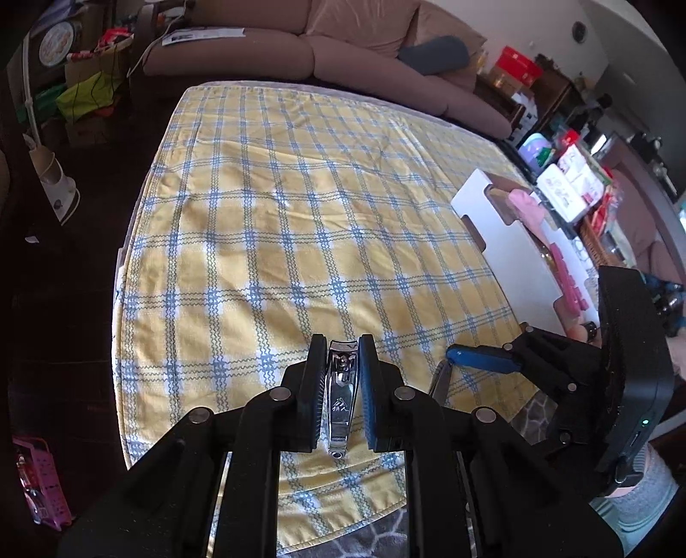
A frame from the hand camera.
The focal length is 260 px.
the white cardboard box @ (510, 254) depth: 23.4 cm.
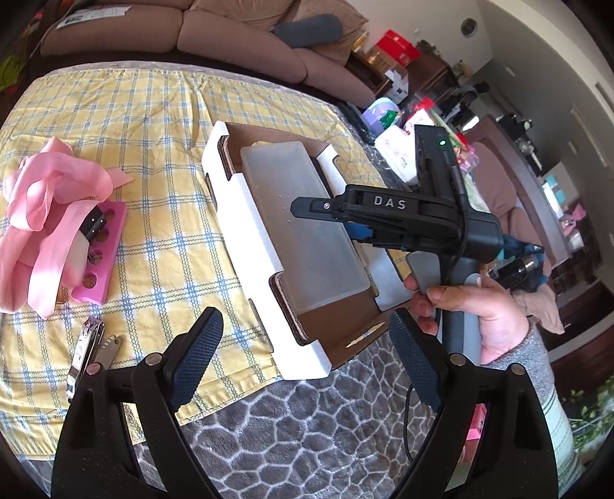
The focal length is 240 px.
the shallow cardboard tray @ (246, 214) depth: 17.2 cm.
